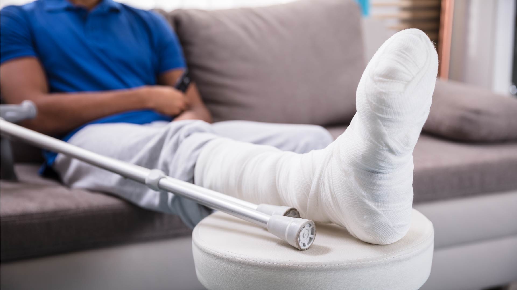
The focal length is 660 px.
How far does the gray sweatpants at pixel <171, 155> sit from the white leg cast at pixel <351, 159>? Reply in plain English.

Roughly 43.3 cm.

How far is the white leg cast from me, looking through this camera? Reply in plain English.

Estimated at 101.8 cm.

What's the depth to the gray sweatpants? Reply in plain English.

Roughly 131.1 cm.

